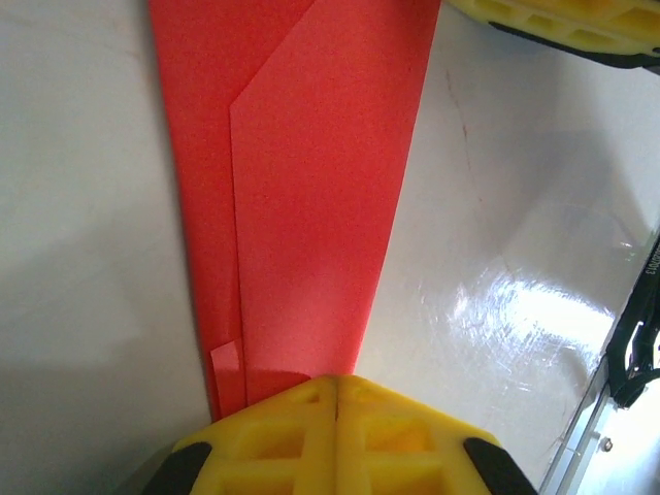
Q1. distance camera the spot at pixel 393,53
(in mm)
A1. approx. 91 millimeters

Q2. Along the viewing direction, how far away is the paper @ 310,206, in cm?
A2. approx. 8.3 centimeters

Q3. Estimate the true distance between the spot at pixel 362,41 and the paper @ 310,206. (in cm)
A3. approx. 3.6 centimeters

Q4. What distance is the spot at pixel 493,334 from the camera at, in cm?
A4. approx. 14.9 centimeters

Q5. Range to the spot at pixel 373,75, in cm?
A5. approx. 8.8 centimeters

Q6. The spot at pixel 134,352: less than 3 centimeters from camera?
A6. nope

